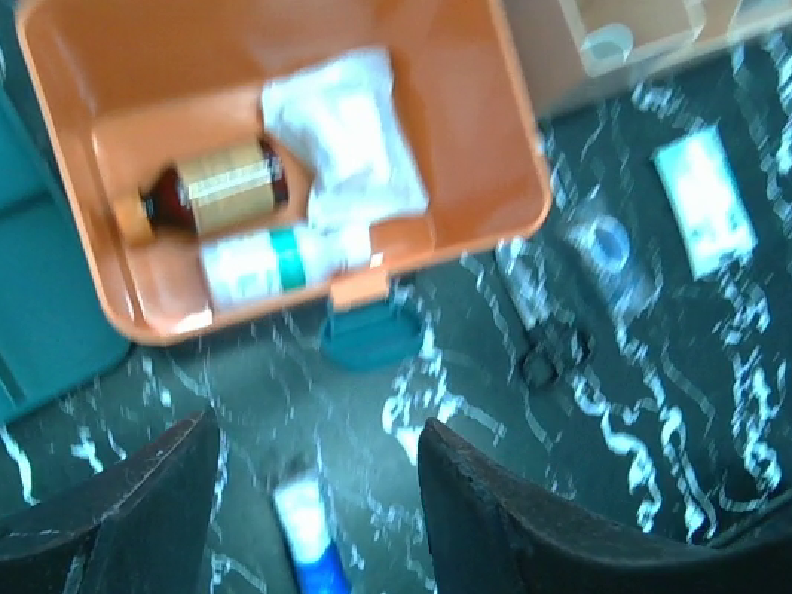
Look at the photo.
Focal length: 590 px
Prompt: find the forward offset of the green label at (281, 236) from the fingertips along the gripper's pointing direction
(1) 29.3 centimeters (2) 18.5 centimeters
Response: 2

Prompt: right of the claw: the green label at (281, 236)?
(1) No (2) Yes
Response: 1

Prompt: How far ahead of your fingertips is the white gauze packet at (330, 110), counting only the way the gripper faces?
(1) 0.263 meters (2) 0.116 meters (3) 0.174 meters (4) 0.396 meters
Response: 1

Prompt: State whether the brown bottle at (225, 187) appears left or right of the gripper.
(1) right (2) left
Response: 2

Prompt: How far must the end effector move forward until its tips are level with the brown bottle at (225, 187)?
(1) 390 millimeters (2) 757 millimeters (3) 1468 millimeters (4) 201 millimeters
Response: 4

